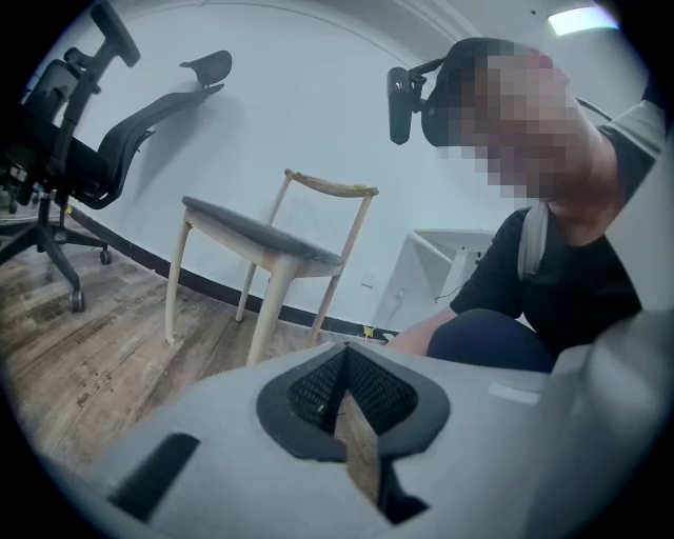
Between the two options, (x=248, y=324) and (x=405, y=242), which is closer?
(x=248, y=324)

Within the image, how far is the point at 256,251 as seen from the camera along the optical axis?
8.66 inches

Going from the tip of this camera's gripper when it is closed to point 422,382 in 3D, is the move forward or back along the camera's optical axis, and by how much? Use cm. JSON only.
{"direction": "back", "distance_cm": 5.4}

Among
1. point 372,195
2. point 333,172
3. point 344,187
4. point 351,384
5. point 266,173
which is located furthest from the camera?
point 333,172

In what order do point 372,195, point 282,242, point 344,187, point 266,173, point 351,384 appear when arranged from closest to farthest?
point 351,384
point 282,242
point 372,195
point 344,187
point 266,173

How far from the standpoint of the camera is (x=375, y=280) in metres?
0.94

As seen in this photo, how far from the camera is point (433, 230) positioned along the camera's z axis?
0.77 metres

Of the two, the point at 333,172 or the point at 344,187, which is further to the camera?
the point at 333,172

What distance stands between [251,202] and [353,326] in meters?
0.89

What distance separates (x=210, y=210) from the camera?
231 millimetres

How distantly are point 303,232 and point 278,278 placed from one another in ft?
1.93

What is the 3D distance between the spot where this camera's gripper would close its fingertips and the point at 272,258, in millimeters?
161

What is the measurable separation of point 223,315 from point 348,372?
28.57 inches

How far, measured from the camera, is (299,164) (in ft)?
2.27

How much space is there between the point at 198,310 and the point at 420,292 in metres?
1.31

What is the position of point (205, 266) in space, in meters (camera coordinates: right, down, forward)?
(-0.652, -0.004, 0.635)

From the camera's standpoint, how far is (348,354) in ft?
0.33

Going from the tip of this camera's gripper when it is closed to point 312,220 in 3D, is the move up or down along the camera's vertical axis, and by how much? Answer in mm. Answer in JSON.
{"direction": "up", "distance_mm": 288}

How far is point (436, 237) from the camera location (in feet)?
2.66

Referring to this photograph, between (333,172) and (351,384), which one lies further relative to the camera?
(333,172)

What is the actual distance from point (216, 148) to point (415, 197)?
116.0cm

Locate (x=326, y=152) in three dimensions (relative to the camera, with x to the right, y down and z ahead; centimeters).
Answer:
(-7.0, -60.1, 71.7)

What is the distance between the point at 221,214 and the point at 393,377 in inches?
12.18

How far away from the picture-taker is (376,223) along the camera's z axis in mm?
875

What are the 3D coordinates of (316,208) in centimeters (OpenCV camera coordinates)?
(-12.0, -29.3, 76.0)

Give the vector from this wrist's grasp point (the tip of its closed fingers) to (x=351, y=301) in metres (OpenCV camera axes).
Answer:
(0.055, 0.147, 0.807)

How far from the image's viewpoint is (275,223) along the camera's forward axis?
712mm
